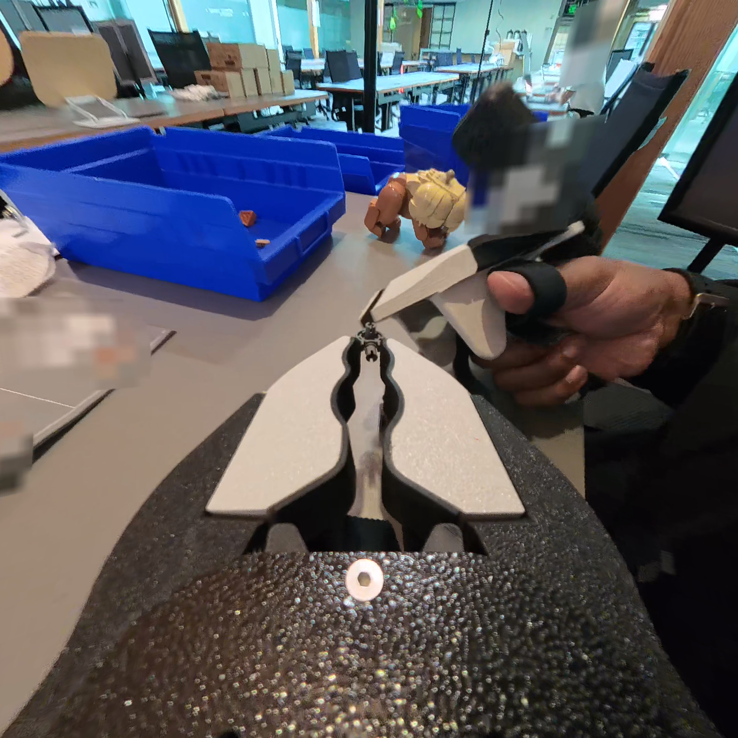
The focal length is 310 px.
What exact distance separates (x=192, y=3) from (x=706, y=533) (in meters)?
7.589

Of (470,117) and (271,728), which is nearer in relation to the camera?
(271,728)

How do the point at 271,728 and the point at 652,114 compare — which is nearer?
the point at 271,728

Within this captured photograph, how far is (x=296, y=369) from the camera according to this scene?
0.105 m

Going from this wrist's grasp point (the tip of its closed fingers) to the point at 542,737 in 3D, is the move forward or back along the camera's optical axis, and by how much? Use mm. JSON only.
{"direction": "back", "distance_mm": 107}

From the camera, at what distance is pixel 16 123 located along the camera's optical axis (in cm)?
133.5

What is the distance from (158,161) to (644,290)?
588 mm

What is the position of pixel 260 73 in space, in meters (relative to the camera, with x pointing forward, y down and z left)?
(2.257, -2.154, 0.794)

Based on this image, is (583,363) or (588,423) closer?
(583,363)

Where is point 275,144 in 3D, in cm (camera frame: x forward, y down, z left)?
(39.1, -28.4, 11.8)

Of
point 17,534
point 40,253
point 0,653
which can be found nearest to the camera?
point 0,653

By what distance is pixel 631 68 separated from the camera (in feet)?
9.659

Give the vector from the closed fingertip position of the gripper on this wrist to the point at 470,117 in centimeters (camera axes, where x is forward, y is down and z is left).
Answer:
(5.0, -14.6, -6.4)

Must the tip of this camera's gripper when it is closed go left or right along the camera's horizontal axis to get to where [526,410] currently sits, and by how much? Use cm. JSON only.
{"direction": "right", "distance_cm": 11.7}

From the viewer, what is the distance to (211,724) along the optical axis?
1.43 inches

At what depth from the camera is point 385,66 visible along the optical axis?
4.791 metres

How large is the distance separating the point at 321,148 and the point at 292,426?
413 mm

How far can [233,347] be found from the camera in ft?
0.876

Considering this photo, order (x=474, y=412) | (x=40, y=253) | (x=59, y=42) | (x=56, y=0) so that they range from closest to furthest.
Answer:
1. (x=474, y=412)
2. (x=40, y=253)
3. (x=59, y=42)
4. (x=56, y=0)

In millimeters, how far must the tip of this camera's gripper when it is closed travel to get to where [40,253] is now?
418

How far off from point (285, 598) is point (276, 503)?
0.064ft

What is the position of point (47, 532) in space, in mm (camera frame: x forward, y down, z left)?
(163, 86, 170)

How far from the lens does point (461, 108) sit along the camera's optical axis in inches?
29.40

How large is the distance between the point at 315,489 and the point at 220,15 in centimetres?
762.4

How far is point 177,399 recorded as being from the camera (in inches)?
8.94

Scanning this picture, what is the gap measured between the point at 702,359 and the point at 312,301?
294mm

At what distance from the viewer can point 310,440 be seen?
7.8 centimetres
